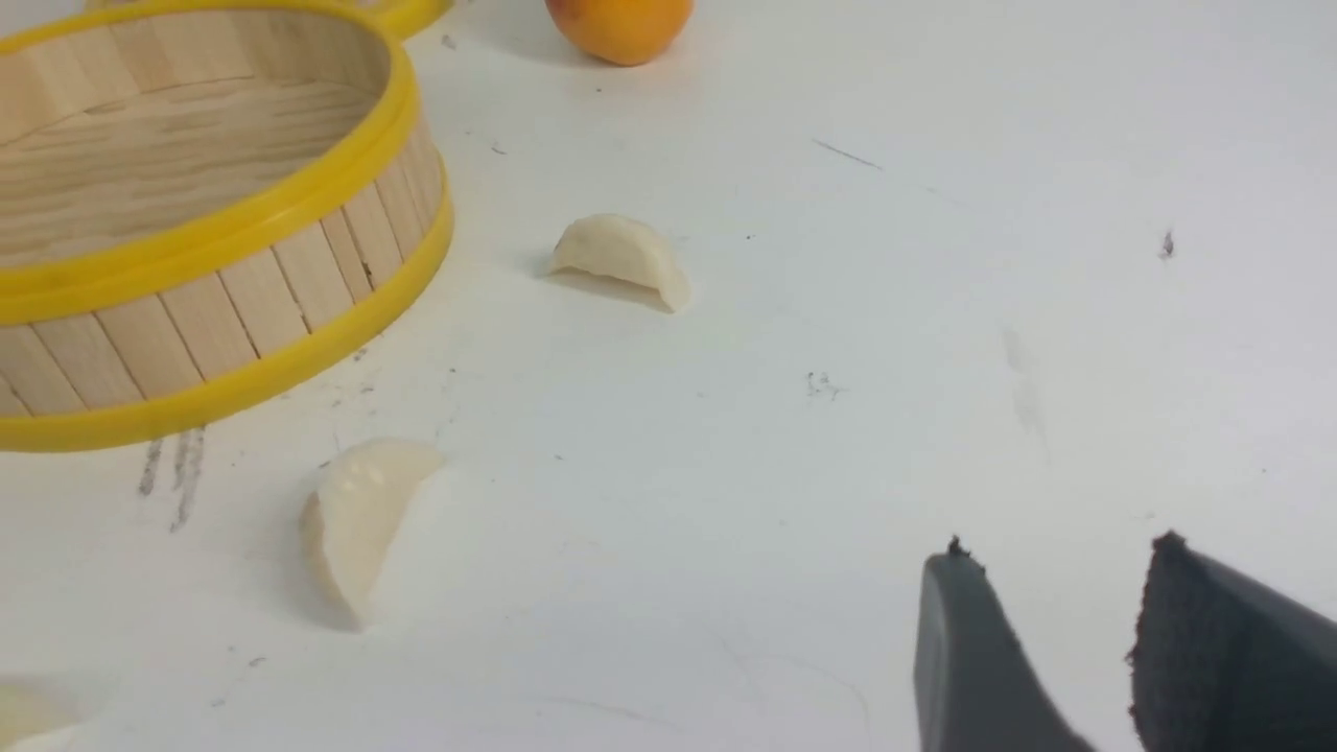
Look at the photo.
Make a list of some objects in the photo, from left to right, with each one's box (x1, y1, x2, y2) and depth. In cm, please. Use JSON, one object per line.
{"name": "bamboo steamer basket", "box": [0, 0, 453, 451], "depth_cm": 37.1}
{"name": "white dumpling", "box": [299, 439, 445, 629], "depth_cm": 26.9}
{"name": "white dumpling", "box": [552, 214, 690, 312], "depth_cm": 35.3}

